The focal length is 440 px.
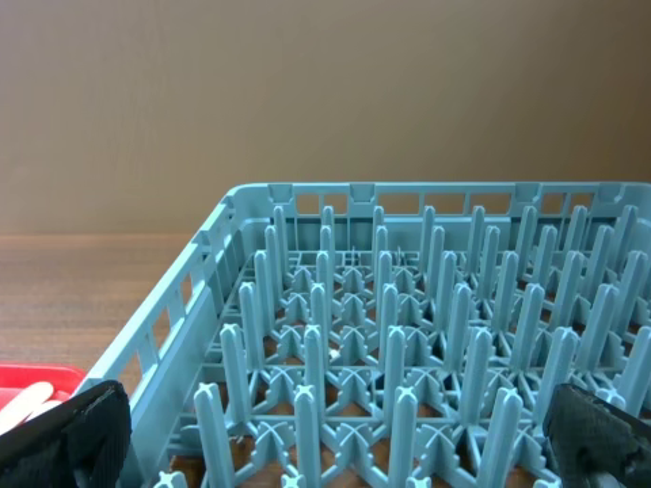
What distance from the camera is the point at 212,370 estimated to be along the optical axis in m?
0.36

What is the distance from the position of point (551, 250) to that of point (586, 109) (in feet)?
0.75

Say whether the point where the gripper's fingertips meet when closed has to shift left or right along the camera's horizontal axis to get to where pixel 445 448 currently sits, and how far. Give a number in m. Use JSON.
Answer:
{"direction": "right", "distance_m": 0.073}

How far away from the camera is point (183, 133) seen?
0.58 m

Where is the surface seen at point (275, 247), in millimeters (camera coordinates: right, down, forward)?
(-53, 4, 477)

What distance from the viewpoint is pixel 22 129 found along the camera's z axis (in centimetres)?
58.9

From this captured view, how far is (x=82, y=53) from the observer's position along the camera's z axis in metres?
0.55

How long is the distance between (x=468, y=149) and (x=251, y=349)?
1.277ft

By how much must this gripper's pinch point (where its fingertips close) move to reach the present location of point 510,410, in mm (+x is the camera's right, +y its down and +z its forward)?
(98, 55, 139)

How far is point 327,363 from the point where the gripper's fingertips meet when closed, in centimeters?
27.3

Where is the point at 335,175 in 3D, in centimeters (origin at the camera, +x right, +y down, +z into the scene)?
(1.5, -9.3, 60.0)

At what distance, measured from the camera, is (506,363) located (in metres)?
0.36

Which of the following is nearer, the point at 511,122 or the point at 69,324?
the point at 69,324

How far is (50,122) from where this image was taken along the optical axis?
0.58 meters

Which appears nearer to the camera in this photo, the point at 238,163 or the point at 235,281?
the point at 235,281

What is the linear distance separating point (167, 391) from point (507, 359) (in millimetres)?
266

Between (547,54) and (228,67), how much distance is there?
1.281 feet

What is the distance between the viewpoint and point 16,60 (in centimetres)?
55.1

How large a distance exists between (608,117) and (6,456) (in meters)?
0.67

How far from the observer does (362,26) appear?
0.52 meters

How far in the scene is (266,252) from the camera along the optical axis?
444mm

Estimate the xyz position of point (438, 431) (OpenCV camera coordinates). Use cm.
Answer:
(7.4, 12.2, 28.2)

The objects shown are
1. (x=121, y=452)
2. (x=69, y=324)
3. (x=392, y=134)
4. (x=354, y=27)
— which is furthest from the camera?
(x=392, y=134)

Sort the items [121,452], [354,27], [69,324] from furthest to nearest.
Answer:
[354,27], [69,324], [121,452]

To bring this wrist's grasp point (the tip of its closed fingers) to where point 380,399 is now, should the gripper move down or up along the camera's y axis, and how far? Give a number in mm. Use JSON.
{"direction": "down", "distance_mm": 85}

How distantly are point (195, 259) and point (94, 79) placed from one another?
0.35 m

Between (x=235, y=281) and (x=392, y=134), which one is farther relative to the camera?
(x=392, y=134)
